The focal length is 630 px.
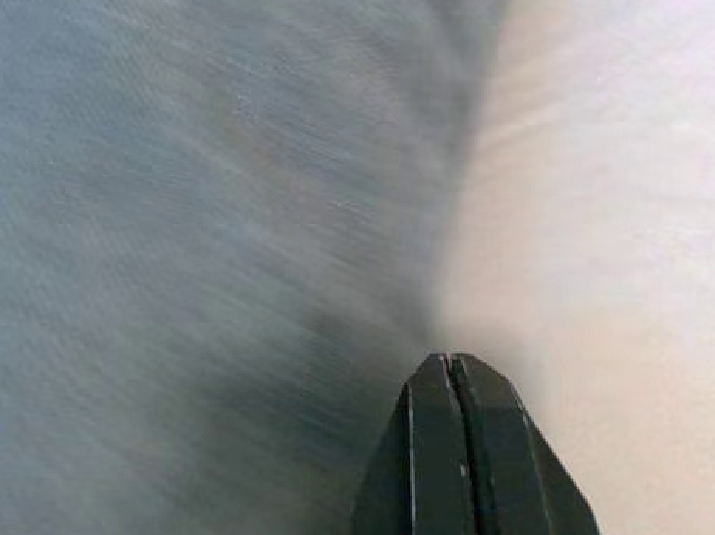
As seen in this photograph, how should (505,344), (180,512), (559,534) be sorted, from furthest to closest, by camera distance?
(505,344)
(180,512)
(559,534)

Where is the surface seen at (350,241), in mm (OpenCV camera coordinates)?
(-1, -4, 108)

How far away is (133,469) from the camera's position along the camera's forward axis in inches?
3.47

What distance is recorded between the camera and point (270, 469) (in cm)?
9.2

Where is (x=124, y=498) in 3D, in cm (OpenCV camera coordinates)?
(-3.2, 3.2, 8.7)

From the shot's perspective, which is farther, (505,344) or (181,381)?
(505,344)

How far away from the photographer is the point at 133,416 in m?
0.090

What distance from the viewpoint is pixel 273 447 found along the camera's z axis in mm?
93

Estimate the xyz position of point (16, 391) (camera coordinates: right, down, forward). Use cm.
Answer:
(-4.8, 1.8, 9.1)

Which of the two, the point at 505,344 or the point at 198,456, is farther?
the point at 505,344

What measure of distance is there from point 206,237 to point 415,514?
55 mm

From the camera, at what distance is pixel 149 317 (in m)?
0.095

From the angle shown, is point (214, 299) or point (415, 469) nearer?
point (415, 469)

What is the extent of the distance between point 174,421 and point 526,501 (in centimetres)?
5.1

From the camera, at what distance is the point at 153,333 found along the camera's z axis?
94mm

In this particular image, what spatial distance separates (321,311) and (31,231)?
0.152 ft

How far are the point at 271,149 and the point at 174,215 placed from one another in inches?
0.77

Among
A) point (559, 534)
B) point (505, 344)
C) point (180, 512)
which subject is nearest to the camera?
point (559, 534)

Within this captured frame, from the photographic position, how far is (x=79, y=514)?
3.38 inches

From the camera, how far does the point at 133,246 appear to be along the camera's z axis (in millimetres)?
100

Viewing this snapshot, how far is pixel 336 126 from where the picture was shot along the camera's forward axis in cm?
11.6

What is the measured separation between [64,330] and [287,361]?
0.107 feet
